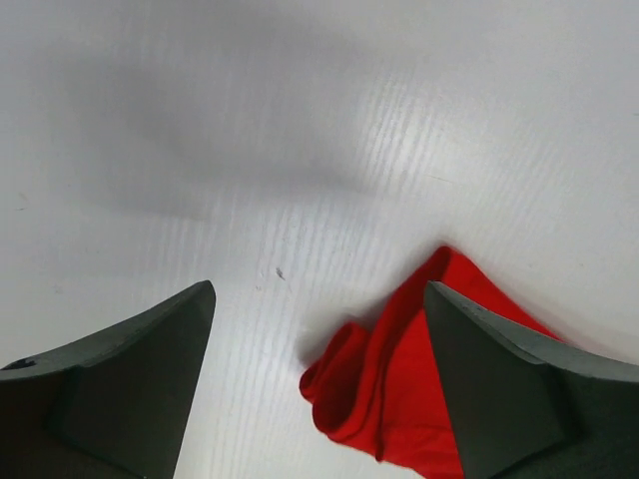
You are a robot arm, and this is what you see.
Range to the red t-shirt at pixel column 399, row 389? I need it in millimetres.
Looks like 199 mm.

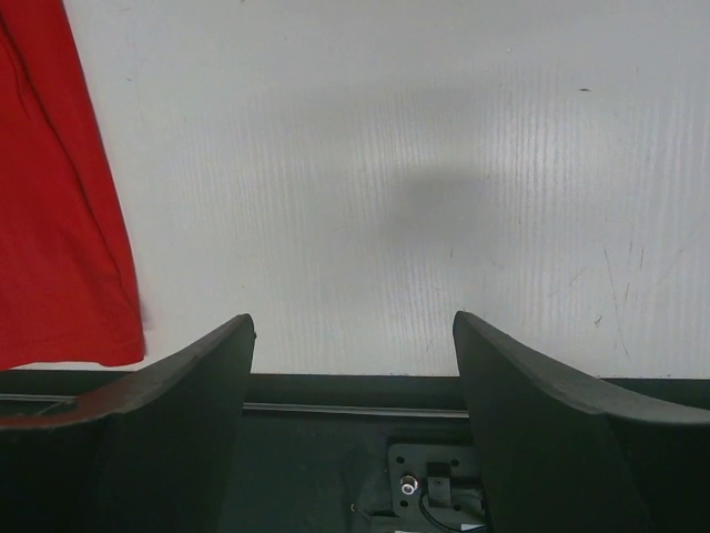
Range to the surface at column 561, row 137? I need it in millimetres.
Looks like 251 mm.

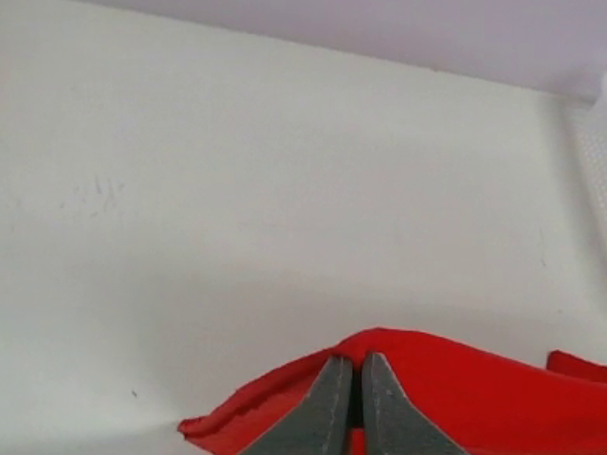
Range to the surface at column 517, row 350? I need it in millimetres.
Looks like 703 mm.

